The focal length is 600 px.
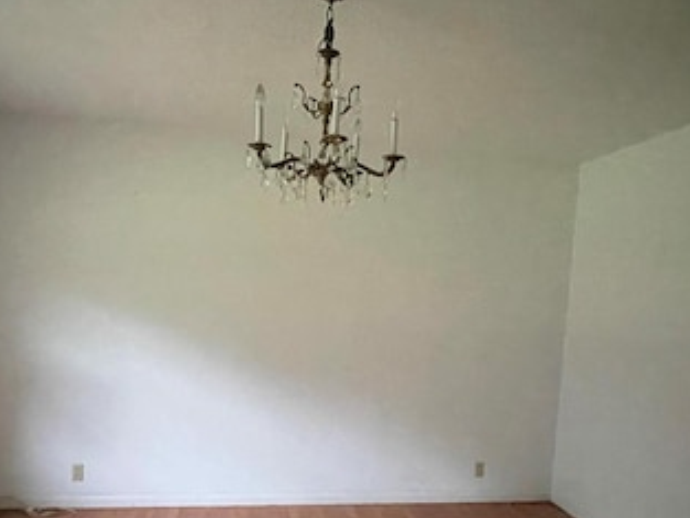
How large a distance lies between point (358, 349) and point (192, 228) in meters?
1.28

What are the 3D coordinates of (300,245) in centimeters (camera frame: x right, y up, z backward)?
(-28, 5, -384)

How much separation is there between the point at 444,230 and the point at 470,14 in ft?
6.61

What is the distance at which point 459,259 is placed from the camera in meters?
4.01

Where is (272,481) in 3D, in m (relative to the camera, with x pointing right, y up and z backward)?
(-0.48, -1.47, -3.74)

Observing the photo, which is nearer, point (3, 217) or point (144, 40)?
point (144, 40)

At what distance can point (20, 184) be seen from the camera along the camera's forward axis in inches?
140

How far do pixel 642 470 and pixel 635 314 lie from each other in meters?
0.86

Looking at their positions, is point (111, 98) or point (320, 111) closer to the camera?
point (320, 111)

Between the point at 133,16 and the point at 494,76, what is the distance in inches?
55.1

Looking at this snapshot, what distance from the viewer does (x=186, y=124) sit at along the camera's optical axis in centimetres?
365

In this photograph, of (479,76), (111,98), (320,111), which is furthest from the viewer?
(111,98)

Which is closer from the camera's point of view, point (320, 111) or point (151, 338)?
point (320, 111)

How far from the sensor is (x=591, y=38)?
2.25 m

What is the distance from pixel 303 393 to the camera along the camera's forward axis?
3799 millimetres

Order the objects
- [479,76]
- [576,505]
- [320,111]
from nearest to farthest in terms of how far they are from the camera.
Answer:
[320,111] → [479,76] → [576,505]

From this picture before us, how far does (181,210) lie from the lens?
12.2 feet

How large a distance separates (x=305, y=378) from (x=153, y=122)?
177 centimetres

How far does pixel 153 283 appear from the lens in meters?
3.67

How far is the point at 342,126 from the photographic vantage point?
11.4 ft

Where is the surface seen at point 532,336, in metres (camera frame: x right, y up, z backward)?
(1.26, -0.55, -4.07)

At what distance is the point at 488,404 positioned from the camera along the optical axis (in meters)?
4.00

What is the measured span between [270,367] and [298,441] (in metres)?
0.53
